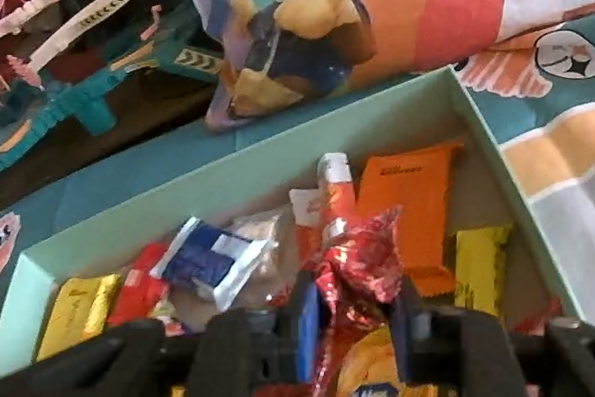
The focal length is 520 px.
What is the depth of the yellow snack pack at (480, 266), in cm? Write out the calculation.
Actual size ≈ 2.6 cm
Edges: (456, 263), (505, 270)
Size in pixels = sqrt((505 - 456)^2 + (270 - 263)^2) = 49 px
Depth = focal length * actual size / size in pixels = 520 * 2.6 / 49 = 27.6 cm
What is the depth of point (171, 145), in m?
0.495
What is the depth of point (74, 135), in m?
0.578
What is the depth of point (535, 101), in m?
0.356
